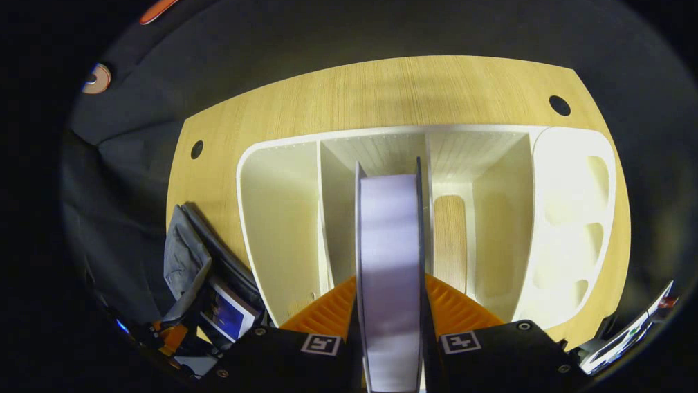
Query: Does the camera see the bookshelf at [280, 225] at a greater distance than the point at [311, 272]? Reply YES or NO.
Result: NO
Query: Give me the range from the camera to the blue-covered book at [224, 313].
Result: 0.336 metres.
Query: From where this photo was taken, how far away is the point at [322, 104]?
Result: It's 0.385 metres away.
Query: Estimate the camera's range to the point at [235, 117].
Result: I'd estimate 0.451 metres.
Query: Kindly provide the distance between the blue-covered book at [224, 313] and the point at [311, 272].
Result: It comes to 0.251 metres.
